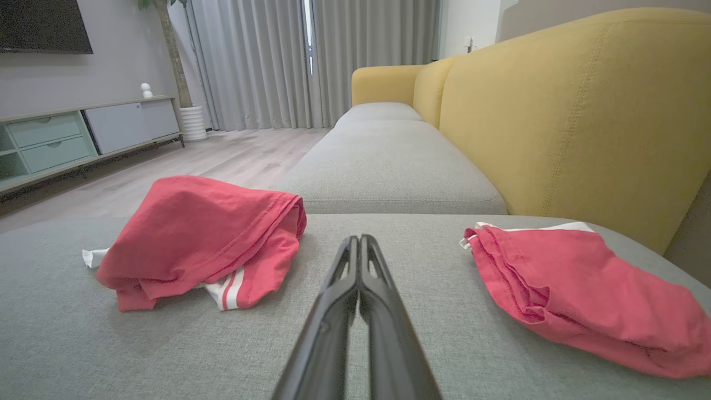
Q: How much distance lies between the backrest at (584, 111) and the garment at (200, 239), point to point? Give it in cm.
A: Estimated: 59.8 cm.
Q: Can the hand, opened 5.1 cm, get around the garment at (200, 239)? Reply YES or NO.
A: NO
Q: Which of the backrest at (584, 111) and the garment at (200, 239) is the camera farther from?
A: The backrest is the more distant one.
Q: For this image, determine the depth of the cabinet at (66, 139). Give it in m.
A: Maybe 1.668 m.
